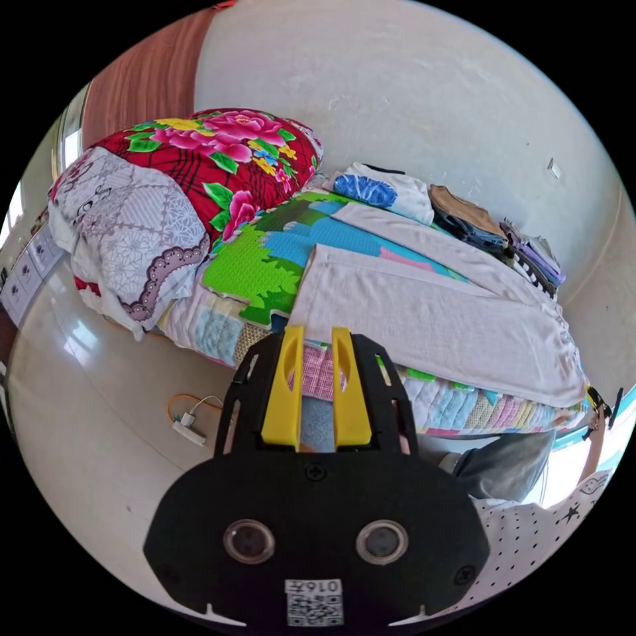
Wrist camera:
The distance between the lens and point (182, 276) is 0.220m.
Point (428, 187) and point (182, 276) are 1.072m apart.
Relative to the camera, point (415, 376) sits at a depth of 0.218m.
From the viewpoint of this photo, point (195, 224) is 0.213m away.
